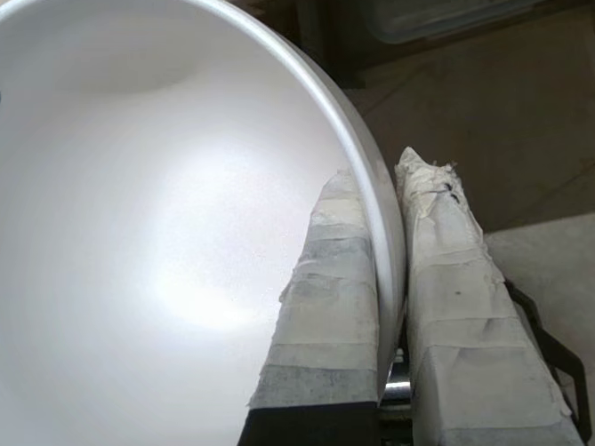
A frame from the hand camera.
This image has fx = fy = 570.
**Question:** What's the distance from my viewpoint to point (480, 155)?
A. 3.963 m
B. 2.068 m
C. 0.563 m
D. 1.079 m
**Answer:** D

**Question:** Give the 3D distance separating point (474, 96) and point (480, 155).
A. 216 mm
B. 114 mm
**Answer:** B

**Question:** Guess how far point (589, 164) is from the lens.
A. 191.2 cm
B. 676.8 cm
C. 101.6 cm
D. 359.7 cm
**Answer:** C

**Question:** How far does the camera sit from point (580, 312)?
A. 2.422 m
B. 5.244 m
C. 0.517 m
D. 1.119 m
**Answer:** D

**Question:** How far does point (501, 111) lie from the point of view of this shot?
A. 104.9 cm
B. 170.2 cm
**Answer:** A

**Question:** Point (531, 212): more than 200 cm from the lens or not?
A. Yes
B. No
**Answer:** B

